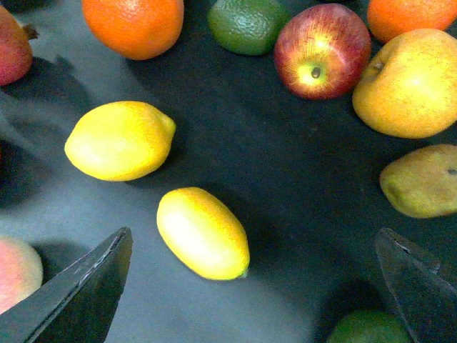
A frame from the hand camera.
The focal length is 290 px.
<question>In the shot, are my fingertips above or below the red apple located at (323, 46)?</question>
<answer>below</answer>
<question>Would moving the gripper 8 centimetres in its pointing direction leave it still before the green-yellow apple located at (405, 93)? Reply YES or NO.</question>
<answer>YES</answer>
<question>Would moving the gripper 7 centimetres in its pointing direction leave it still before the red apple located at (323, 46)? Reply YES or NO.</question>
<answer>YES</answer>
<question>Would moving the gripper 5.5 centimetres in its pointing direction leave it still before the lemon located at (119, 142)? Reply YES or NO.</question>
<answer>YES</answer>
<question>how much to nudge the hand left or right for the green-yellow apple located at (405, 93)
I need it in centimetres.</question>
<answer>right: 12.7 centimetres</answer>
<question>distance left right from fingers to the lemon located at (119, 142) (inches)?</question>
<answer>left: 3.6 inches</answer>
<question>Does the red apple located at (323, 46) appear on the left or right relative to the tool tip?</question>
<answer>right</answer>
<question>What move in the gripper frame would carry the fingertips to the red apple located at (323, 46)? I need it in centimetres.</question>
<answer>right: 6.8 centimetres / up: 4.5 centimetres / forward: 17.4 centimetres</answer>
